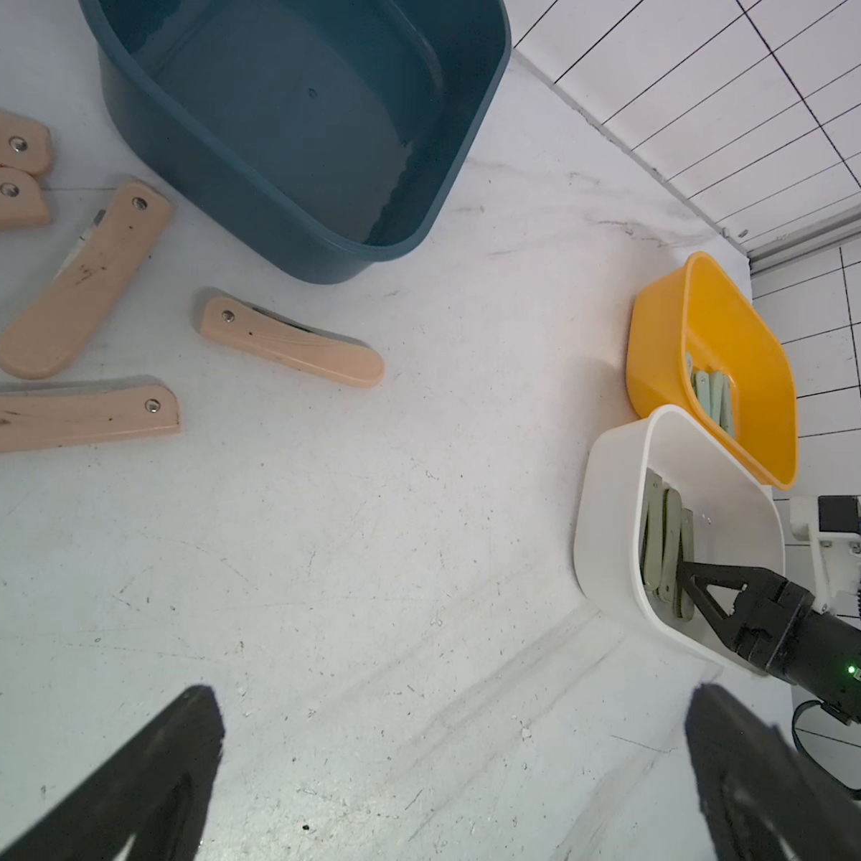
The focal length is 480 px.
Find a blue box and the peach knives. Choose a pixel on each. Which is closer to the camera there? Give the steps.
Blue box: at (175, 111), depth ≈ 18.4 cm
Peach knives: at (85, 276), depth ≈ 20.4 cm
Compare the depths: 18.4 < 20.4
Answer: blue box
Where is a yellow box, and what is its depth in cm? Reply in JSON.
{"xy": [656, 350], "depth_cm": 42.0}
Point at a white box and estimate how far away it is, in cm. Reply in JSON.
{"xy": [613, 521], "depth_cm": 35.0}
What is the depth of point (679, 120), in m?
0.52
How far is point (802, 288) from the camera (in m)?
0.70
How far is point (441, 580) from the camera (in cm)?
30.4
